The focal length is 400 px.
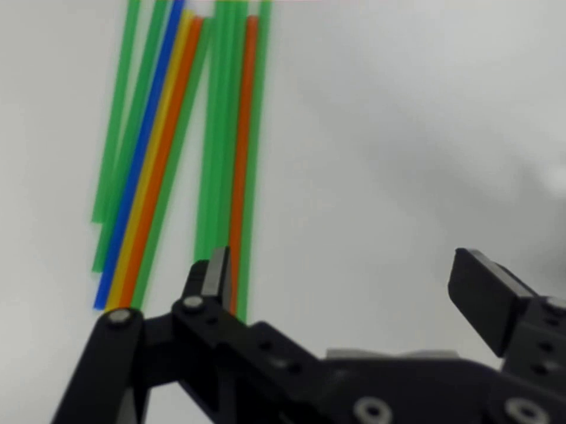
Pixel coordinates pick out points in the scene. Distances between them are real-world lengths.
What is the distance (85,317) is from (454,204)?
11.08 inches

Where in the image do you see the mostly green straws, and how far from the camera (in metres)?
[219,148], 0.288 metres

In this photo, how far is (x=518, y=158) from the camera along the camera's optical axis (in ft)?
1.027

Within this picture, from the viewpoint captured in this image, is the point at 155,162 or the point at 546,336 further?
the point at 155,162

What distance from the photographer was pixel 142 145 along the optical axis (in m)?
0.283

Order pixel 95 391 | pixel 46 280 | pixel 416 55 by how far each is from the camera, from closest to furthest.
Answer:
pixel 95 391
pixel 46 280
pixel 416 55

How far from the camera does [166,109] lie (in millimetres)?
285

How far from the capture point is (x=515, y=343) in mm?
94

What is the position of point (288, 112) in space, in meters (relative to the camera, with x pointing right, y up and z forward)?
(0.003, 0.073, 0.296)

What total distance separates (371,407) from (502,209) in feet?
0.932

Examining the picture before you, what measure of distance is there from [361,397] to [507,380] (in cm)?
2.7

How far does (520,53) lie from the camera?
31.3cm

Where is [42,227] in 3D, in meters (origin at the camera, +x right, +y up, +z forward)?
(-0.171, -0.011, 0.278)

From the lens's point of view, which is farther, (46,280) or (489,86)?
(489,86)

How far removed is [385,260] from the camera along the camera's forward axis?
30.2 cm

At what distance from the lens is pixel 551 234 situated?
0.315 meters

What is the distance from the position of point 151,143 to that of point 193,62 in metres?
0.066

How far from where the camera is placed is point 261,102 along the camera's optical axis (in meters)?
0.294
